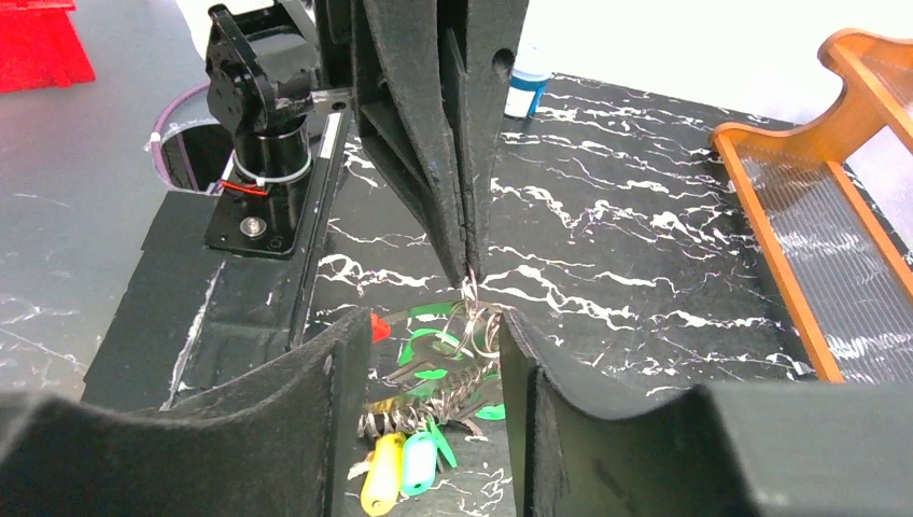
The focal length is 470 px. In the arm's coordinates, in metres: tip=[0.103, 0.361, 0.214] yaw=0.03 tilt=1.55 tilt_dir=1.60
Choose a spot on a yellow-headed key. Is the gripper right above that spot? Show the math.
Yellow-headed key: at (384, 474)
Going straight down, the gripper lands at: (379, 476)
Offset right in the picture ≈ 0.003 m
Offset up in the picture ≈ 0.001 m
Picture right, in the arm's axes = (cos(yaw), sin(yaw)) = (cos(0.03), sin(0.03)) = (1.000, 0.030)
Picture up, in the arm's axes = (-sin(yaw), cos(yaw)) = (-0.030, 1.000)
Move = offset right × picture right + offset up × picture up = 0.003 × (1.000, 0.030) + 0.001 × (-0.030, 1.000) = (0.003, 0.001) m
Target = tip + move = (0.103, 0.361) + (0.003, 0.001) = (0.106, 0.362) m
Length of the move = √(0.003² + 0.001²) = 0.003 m
Lined up (within 0.02 m)? 0.003 < 0.02, so yes
